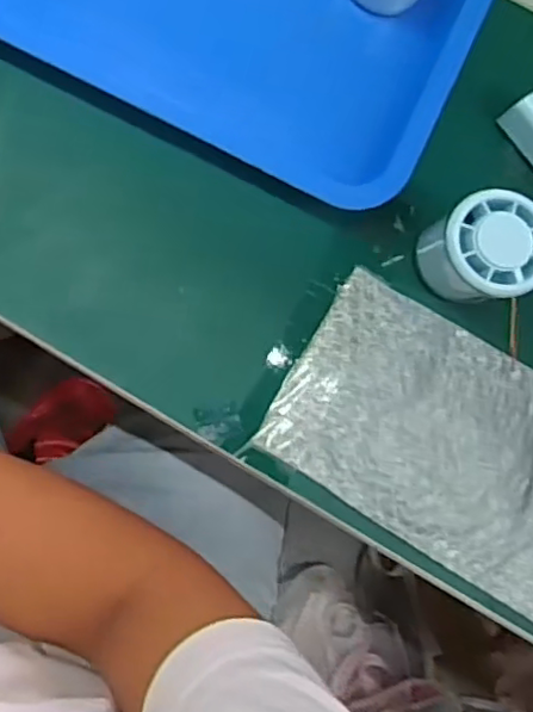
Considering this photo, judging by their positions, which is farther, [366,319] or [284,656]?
[366,319]

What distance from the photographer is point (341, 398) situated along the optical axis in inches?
17.06

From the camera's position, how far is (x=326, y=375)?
435 millimetres

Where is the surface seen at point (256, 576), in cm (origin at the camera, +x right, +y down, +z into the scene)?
(-1.2, 16.6, 59.7)

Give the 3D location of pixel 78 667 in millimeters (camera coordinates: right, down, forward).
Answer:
(-107, 168, 417)

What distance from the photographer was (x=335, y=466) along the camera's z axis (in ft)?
1.42

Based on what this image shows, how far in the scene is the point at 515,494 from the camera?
0.45m

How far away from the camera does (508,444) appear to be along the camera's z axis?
447 mm

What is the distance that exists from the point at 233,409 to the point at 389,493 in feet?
0.33

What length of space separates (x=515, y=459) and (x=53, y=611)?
271 mm

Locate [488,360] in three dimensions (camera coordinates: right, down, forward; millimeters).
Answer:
(126, -2, 446)

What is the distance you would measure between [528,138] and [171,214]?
0.22 metres

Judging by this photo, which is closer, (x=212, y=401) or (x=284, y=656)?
(x=284, y=656)

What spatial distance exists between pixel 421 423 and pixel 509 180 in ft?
0.52

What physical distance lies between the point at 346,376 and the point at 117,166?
0.19 m

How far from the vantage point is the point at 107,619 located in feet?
1.29

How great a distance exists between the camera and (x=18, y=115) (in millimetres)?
424

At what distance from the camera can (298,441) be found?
432mm

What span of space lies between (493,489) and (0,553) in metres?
0.28

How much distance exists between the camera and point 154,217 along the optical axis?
0.43m
